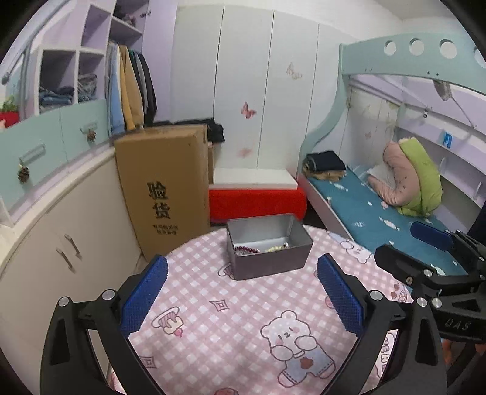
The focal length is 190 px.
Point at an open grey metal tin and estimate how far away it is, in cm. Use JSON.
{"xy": [273, 264], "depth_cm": 31.3}
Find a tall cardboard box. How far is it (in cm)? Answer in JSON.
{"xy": [165, 188], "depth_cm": 87.4}
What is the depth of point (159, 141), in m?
0.737
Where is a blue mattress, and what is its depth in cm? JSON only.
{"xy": [373, 212], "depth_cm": 106.0}
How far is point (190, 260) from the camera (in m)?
0.350
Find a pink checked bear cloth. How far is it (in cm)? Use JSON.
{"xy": [237, 328], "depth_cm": 23.9}
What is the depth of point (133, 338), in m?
0.194
